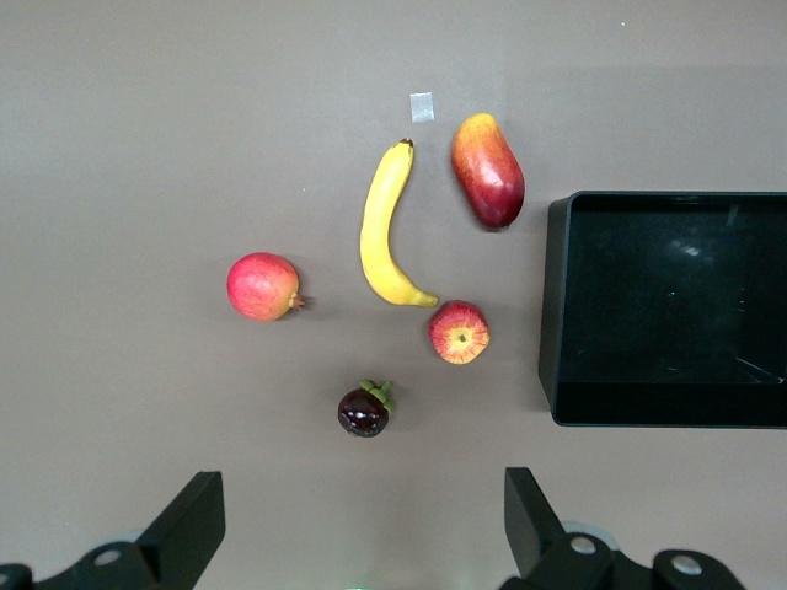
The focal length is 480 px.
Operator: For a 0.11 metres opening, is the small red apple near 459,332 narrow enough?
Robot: yep
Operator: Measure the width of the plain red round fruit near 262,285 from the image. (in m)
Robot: ~0.080 metres
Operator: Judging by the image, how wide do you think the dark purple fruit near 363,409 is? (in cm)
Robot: ~6.3 centimetres
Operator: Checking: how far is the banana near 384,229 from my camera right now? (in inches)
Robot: ~20.8 inches
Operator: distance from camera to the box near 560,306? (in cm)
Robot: ~48.3 centimetres
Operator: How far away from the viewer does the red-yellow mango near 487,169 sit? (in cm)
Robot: ~48.8 centimetres
